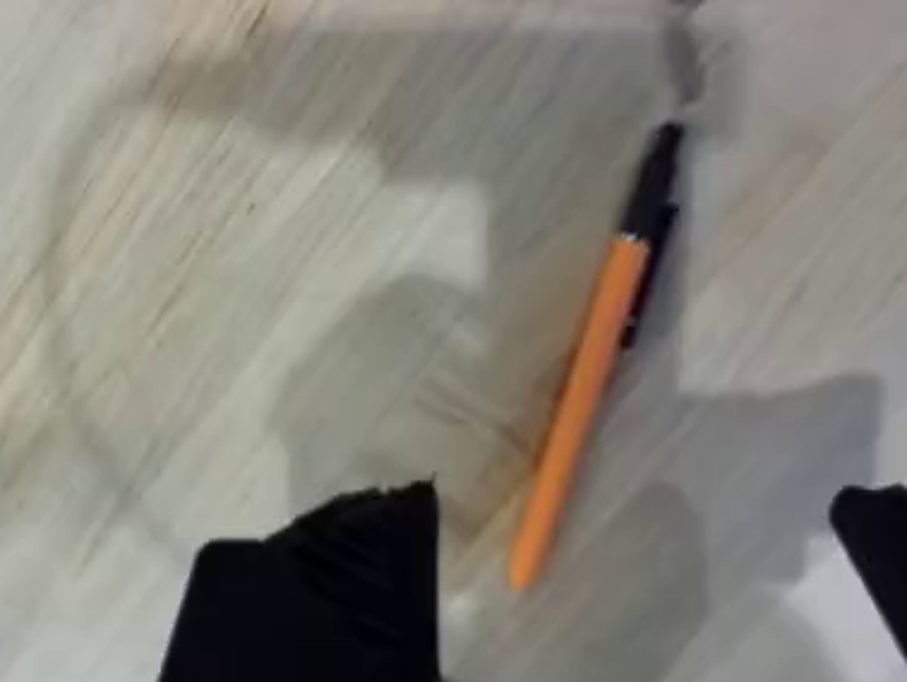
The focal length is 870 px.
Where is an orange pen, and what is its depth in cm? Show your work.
Pixel: (627, 274)
Edges: (518, 586), (680, 126)
Size in pixels = √((680 − 518)² + (586 − 126)²) = 488 px
Physical size ≈ 14.5 cm
Distance = focal length × physical size ÷ size in pixels = 870 × 14.5 ÷ 488 = 25.9 cm
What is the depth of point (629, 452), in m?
0.276
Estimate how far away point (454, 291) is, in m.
0.264
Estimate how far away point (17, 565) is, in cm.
28.7
